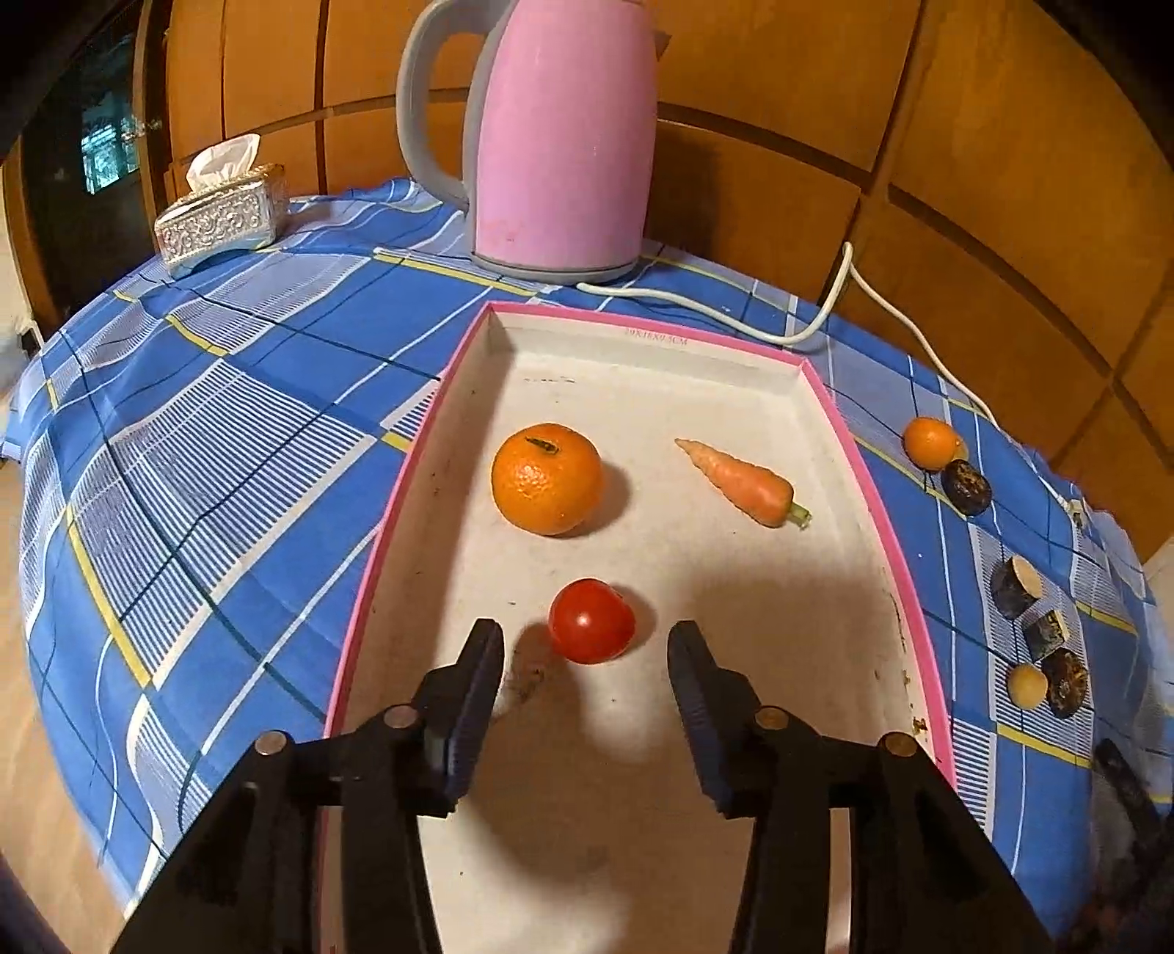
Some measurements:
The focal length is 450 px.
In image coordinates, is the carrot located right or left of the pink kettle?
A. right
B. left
A.
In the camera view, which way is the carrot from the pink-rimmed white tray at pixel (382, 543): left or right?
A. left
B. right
B.
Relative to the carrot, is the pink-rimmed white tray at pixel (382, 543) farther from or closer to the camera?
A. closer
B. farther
A.
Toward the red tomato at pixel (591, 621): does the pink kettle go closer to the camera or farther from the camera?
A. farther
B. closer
B.
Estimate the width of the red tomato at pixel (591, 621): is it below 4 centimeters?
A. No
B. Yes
B.
